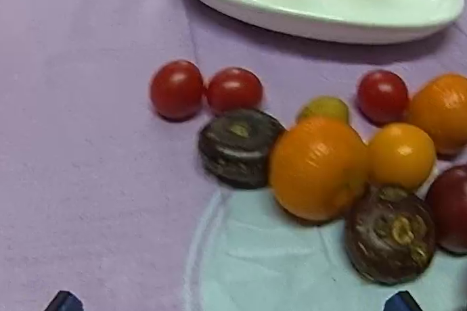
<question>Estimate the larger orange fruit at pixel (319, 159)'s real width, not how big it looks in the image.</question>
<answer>roughly 4.4 centimeters</answer>
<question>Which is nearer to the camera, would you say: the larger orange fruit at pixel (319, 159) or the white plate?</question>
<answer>the larger orange fruit</answer>
